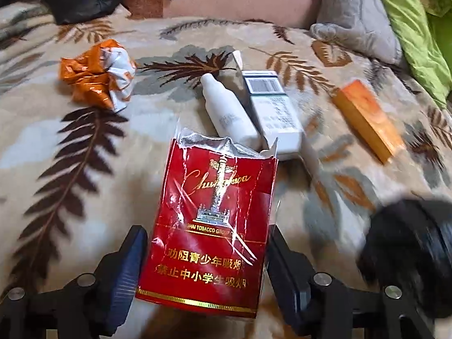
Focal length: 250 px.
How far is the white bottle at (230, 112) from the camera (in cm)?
20.6
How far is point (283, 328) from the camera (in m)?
0.118
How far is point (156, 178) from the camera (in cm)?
17.9
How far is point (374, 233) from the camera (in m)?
0.096
